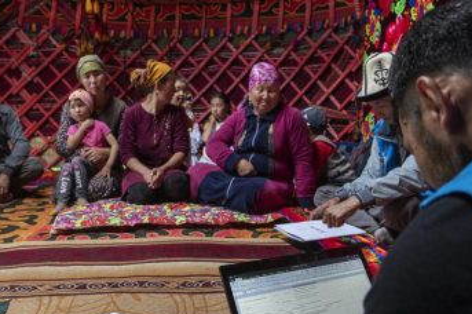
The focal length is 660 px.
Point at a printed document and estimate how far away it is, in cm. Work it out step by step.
Pixel: (315, 230)
Edge pixels: (275, 229), (363, 232)
Apparent size = √((363 − 275)² + (232 − 229)²) = 88 px
True size ≈ 36.0 cm
Distance from the camera = focal length × true size ÷ apparent size = 660 × 36.0 ÷ 88 = 270.0 cm
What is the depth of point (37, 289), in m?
2.449
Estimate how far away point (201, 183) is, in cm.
369.6
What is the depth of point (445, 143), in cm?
143.9
